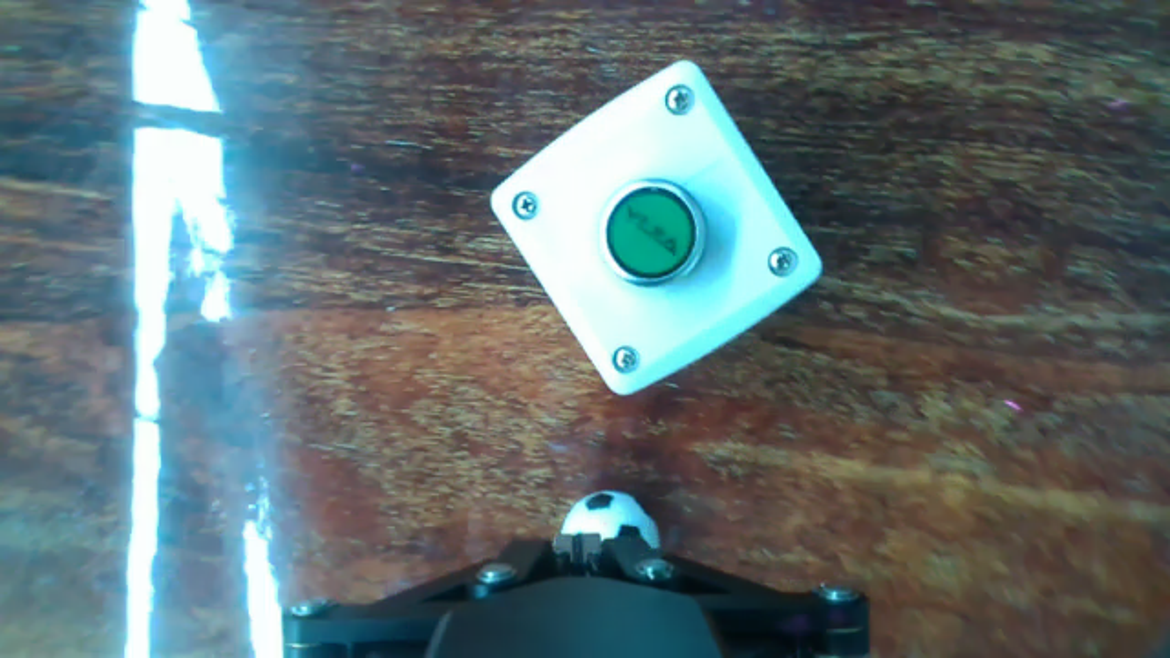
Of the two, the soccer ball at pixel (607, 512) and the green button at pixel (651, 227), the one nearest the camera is the green button.
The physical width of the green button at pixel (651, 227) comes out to 0.025 meters.
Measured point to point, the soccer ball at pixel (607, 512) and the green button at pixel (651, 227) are 0.114 meters apart.
